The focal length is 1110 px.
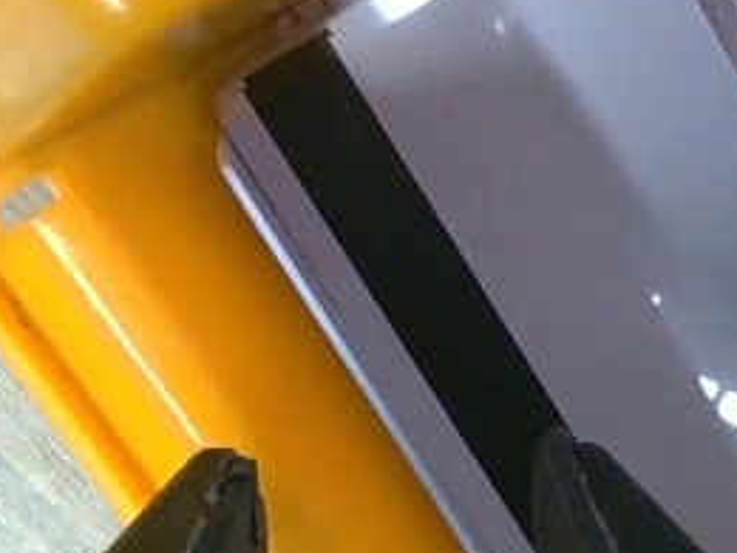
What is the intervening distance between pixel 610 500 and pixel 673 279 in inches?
1.75

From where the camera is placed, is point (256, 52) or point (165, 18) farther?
point (256, 52)

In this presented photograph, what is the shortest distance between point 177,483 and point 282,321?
0.100ft

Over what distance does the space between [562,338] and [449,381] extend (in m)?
0.013

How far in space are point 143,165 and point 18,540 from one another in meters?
0.073

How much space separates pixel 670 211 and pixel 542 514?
39 mm

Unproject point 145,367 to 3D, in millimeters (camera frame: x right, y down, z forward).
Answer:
(-20, 8, 102)

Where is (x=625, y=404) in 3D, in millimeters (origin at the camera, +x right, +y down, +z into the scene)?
(28, 14, 125)

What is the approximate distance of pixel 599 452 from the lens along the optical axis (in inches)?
3.55

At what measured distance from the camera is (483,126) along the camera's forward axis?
0.116m

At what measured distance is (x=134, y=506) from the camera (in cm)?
11.7

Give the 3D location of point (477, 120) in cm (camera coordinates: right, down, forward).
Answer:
(1.2, -1.7, 11.6)

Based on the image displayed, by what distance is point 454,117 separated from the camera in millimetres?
116

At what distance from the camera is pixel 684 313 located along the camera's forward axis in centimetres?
12.1

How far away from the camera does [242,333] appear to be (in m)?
0.109

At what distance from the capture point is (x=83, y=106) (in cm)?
8.6

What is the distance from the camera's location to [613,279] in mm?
121

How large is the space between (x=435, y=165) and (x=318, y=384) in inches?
1.01

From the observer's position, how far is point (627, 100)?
115 millimetres

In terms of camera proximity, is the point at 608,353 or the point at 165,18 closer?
the point at 165,18

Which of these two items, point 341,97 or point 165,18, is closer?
point 165,18
